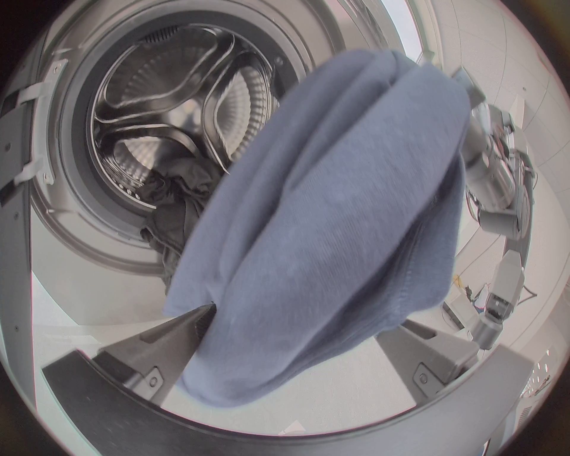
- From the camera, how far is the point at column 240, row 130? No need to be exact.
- 42 cm
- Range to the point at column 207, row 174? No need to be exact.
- 28 cm
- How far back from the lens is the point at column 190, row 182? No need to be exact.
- 27 cm
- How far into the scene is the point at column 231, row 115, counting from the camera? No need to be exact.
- 37 cm
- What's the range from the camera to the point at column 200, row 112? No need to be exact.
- 30 cm
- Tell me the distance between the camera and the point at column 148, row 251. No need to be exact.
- 18 cm
